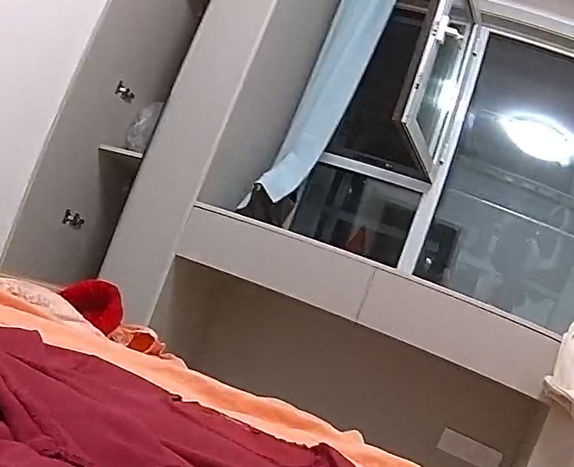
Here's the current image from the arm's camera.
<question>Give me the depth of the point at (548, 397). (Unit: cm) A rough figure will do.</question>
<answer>173cm</answer>
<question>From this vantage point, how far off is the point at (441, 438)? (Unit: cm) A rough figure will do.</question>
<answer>228cm</answer>
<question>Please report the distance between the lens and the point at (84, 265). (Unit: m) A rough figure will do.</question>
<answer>2.59m</answer>
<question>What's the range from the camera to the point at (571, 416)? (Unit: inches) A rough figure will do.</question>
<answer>66in</answer>
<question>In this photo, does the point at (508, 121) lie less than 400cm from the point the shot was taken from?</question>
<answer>yep</answer>
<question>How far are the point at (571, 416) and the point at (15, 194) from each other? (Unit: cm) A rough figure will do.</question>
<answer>200cm</answer>
